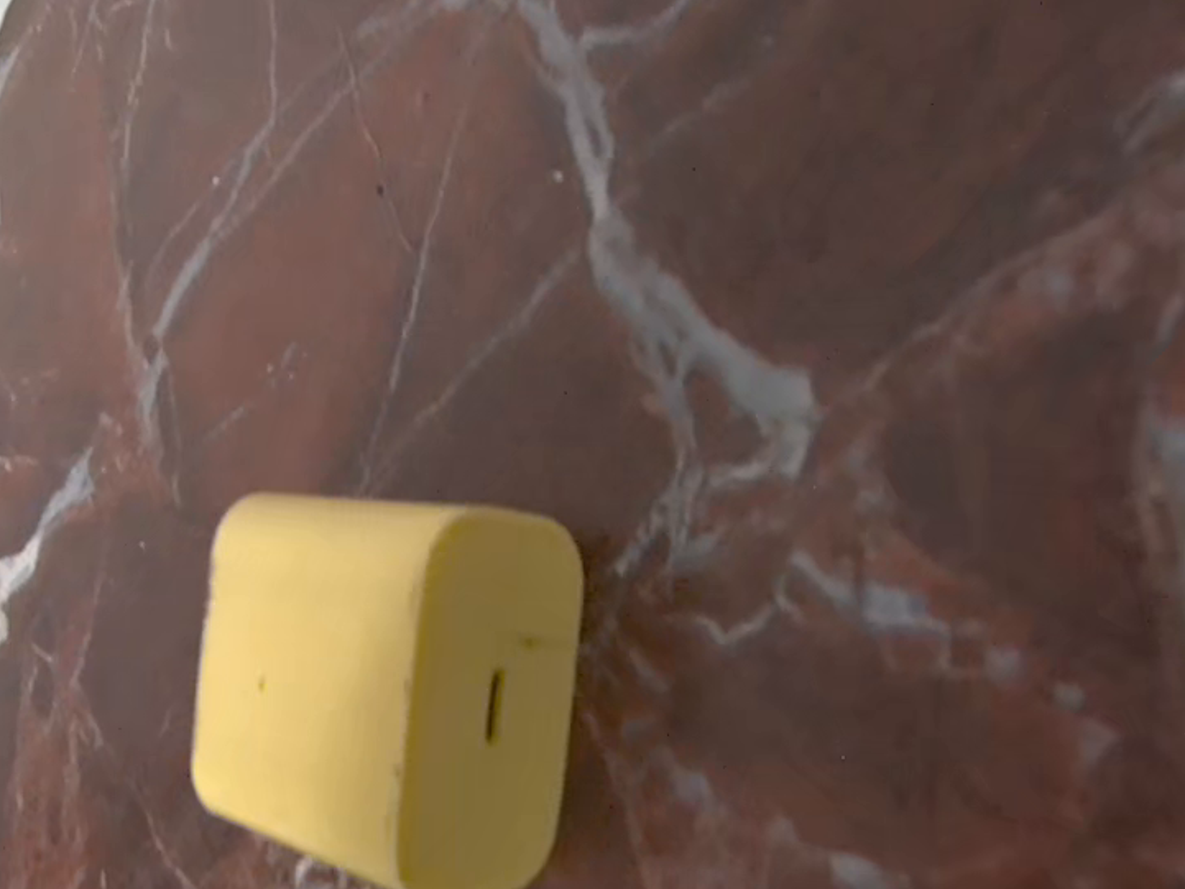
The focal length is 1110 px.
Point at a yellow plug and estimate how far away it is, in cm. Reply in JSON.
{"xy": [390, 636], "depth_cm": 12.2}
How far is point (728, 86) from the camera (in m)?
0.13
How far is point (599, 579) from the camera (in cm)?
13.8
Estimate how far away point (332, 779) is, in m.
0.13
